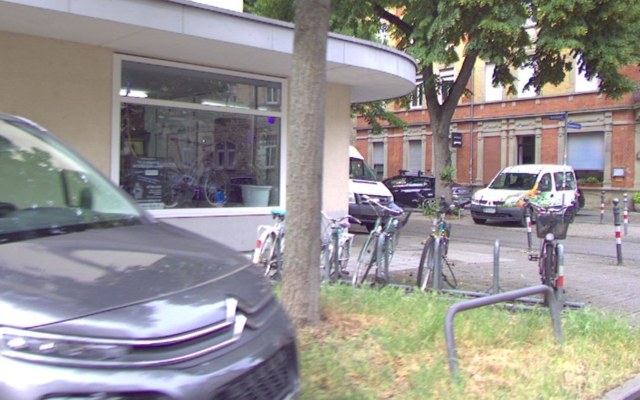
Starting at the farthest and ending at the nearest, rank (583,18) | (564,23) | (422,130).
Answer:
(422,130), (583,18), (564,23)

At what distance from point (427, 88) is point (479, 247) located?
9014 millimetres

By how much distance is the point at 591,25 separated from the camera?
17.8m

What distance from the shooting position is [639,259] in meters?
12.0

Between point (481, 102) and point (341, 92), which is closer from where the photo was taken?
point (341, 92)

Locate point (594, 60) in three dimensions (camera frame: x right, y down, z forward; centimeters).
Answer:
(737, -371, 1833)

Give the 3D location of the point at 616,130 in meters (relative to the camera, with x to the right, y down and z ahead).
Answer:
(12.59, -2.95, 29.24)

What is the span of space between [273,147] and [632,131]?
2241 cm

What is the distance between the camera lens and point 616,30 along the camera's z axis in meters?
17.6

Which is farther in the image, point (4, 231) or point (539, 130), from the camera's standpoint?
point (539, 130)

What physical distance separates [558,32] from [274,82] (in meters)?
11.2

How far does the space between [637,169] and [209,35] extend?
25.5m

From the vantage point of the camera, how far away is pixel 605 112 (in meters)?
29.6

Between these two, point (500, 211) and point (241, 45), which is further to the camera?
point (500, 211)

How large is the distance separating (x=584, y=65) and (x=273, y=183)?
1143 cm

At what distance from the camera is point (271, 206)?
1079 centimetres

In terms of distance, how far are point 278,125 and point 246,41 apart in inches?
113

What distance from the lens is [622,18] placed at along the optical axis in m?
18.7

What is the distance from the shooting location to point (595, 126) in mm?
29985

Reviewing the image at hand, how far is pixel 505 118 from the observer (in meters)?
33.5

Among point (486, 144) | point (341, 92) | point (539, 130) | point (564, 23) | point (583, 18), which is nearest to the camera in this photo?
point (341, 92)

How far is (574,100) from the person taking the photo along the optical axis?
30.7 meters

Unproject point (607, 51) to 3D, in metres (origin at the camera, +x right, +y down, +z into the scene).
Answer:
(7.35, -3.74, 17.52)
